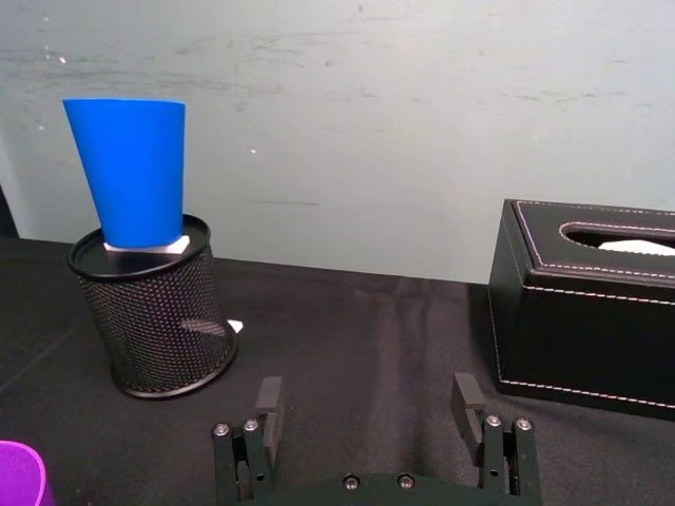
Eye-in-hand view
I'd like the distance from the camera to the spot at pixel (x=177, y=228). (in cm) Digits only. 25.1
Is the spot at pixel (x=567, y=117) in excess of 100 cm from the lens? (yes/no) No
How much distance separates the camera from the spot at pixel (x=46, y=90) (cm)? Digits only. 71.9
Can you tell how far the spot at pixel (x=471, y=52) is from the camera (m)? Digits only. 0.574
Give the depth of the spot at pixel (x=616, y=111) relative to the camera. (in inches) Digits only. 22.6
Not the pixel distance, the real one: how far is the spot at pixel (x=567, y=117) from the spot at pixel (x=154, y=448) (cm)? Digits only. 63.8
